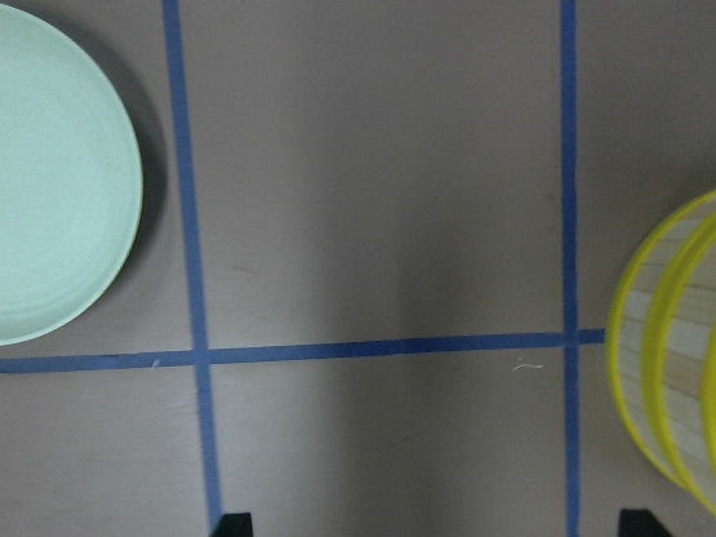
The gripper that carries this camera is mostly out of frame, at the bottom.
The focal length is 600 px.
Prompt: What's the approach-axis offset to the smooth green plate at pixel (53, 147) from the fingertips? Tell me briefly.
Response: Around 222 mm to go.

Prompt: You're looking through the wrist camera. How would you move to aim straight at the smooth green plate? Answer in a sentence.
Response: Move 217 mm left and 136 mm up to align with the smooth green plate.

